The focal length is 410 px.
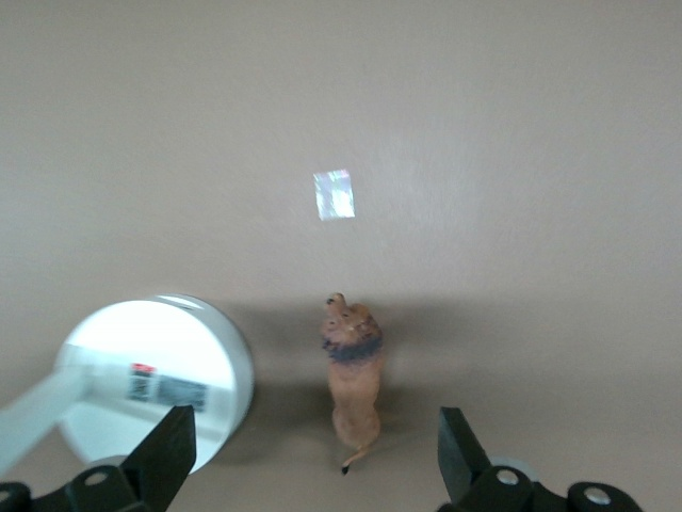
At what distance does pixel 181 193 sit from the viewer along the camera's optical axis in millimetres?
286

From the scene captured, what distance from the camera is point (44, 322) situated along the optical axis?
0.295 m

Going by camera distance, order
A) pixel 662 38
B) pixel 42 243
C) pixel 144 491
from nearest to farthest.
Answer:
pixel 144 491
pixel 662 38
pixel 42 243

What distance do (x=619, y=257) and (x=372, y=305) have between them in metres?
0.164

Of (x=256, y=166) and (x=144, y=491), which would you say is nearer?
(x=144, y=491)

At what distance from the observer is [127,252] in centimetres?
29.0

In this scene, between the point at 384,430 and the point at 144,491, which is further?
the point at 384,430

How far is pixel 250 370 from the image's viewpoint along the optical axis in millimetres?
283

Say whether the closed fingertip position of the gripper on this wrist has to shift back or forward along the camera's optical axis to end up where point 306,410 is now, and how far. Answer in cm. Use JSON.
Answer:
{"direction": "forward", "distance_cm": 12.0}

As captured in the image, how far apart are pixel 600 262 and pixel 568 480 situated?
14.6 cm

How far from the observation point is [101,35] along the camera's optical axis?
287 millimetres

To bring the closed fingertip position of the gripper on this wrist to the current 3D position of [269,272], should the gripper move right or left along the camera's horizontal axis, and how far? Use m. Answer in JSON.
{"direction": "left", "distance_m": 0.041}

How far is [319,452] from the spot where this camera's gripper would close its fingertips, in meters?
0.139

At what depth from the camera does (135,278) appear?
290mm

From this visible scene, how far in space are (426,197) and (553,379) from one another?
147 mm

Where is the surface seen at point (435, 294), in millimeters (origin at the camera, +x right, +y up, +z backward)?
(61, -23, -276)

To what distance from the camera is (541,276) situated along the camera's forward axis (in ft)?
0.889

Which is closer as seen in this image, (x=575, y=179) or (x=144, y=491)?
(x=144, y=491)

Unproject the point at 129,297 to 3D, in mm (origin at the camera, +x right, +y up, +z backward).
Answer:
(-152, -26, -291)

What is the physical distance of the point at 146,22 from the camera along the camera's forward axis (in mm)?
284

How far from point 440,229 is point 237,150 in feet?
0.486

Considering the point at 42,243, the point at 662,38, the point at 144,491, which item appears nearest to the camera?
the point at 144,491

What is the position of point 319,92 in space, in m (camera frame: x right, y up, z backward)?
(-0.017, 0.113, -0.278)

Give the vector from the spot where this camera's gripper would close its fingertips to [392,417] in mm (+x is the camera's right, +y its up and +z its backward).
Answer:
(43, -44, -116)

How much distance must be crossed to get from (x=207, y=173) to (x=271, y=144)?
0.049 metres

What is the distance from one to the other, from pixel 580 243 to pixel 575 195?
1.24 inches

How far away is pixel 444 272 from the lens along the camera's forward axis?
275 millimetres
